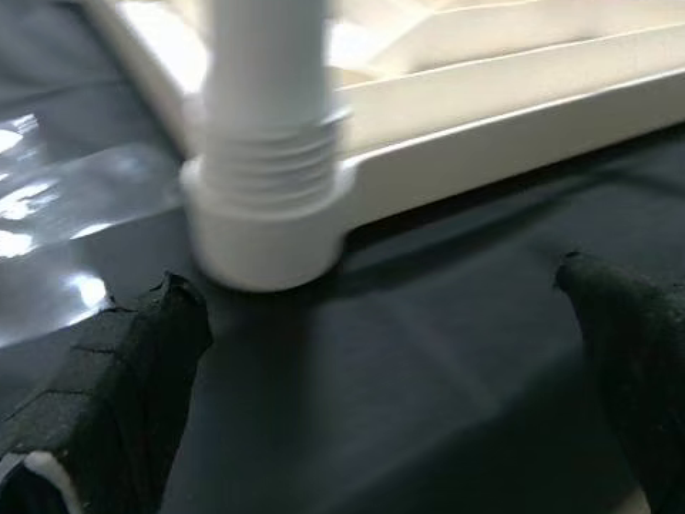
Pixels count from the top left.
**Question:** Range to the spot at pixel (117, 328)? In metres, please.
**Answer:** 0.079 metres.

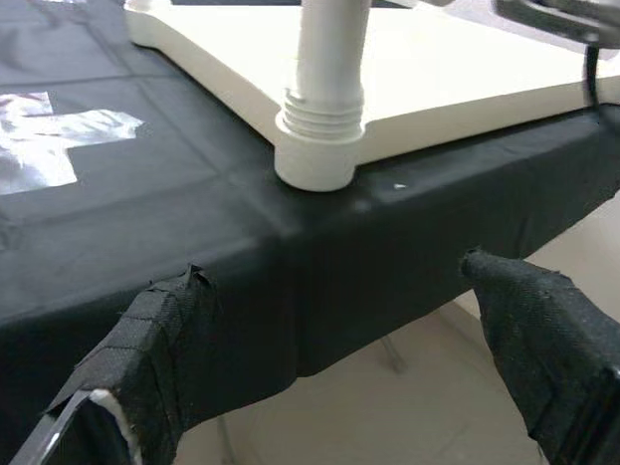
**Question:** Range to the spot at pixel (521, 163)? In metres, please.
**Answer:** 0.302 metres.

